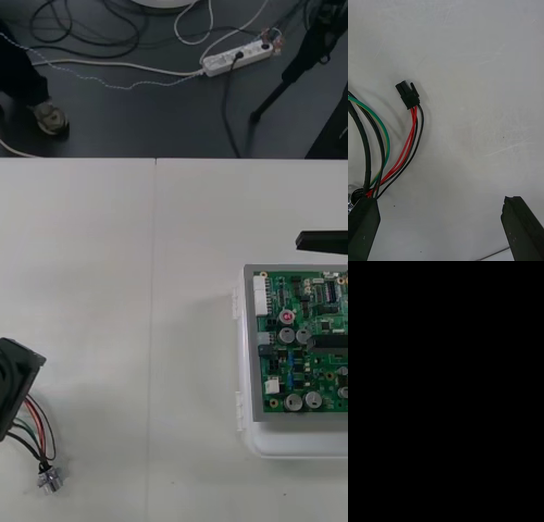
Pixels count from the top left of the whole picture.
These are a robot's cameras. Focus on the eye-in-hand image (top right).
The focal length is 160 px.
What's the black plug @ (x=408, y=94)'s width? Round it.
I'd say 2 cm.
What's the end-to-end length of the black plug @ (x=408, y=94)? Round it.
That's around 3 cm.
